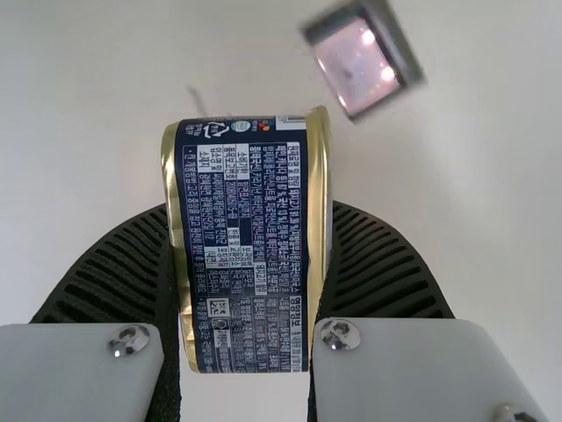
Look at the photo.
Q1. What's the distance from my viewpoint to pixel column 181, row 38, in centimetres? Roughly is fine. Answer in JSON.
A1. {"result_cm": 19}

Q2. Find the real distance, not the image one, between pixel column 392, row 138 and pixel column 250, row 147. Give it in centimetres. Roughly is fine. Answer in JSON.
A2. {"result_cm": 14}

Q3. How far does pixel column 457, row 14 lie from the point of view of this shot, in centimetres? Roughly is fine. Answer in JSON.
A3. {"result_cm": 20}

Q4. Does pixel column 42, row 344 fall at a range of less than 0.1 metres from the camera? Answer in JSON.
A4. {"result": true}

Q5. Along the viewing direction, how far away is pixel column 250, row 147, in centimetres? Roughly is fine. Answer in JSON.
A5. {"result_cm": 9}

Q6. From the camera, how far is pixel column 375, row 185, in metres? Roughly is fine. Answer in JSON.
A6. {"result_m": 0.21}

